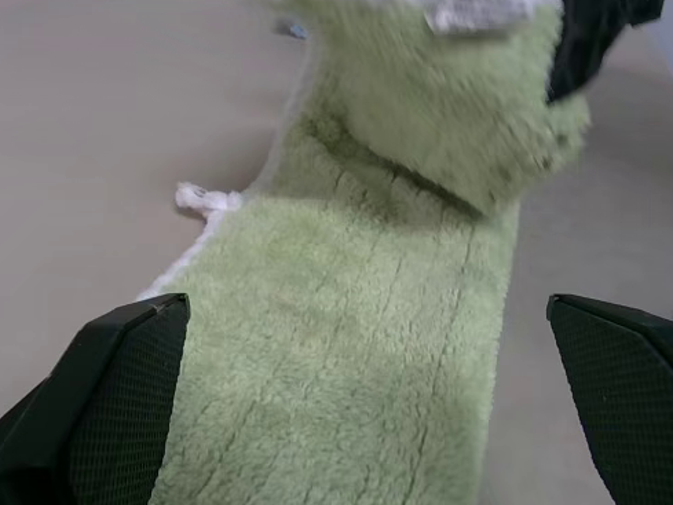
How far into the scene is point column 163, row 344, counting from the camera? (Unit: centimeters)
8.9 cm
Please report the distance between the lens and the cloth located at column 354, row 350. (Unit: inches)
6.2 in
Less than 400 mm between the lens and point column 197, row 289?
yes
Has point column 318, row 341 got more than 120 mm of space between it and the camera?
yes
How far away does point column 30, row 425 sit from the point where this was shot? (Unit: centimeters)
5.9 cm
